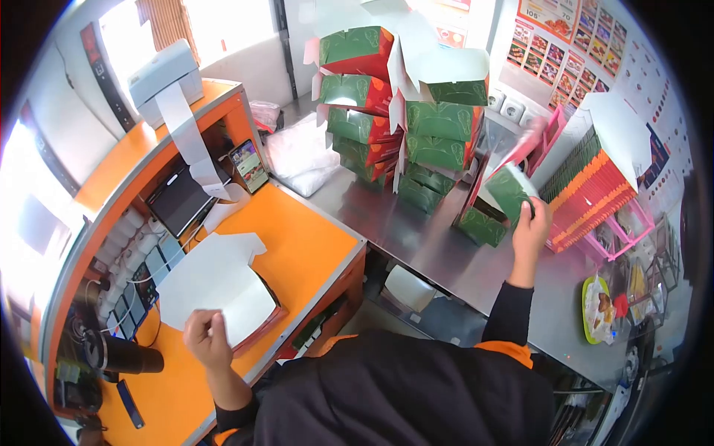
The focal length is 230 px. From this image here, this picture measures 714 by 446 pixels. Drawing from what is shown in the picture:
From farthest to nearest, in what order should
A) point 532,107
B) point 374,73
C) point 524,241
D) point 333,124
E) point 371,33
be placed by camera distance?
point 532,107 > point 333,124 > point 374,73 > point 524,241 > point 371,33

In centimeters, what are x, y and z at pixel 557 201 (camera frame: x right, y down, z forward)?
(56.7, -7.0, 42.7)

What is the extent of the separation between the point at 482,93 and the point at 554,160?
364 millimetres

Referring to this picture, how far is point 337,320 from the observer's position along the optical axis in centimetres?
114.4

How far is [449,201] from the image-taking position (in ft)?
2.04

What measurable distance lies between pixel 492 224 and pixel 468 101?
0.27 metres

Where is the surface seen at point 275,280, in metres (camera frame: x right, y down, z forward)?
(-0.174, 0.125, 0.510)

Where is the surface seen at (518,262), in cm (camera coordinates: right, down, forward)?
(28.7, 6.0, 30.8)

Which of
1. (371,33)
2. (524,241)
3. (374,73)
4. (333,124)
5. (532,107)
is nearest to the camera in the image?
(371,33)

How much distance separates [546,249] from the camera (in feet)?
1.85

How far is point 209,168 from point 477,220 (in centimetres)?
63.1

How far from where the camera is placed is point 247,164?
0.56 m

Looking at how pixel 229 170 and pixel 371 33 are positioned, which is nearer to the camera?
pixel 371 33

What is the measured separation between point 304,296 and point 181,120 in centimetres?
47.4

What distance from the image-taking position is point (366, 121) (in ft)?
1.33

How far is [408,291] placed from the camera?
79.8 cm

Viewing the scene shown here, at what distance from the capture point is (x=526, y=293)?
0.67m

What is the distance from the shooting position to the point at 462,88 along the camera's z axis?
0.32 meters

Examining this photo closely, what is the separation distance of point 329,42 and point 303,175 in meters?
0.41

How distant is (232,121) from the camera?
18.63 inches

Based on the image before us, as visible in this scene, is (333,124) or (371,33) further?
(333,124)

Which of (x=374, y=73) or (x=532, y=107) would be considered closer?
(x=374, y=73)

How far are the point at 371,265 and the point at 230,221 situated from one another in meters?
0.85
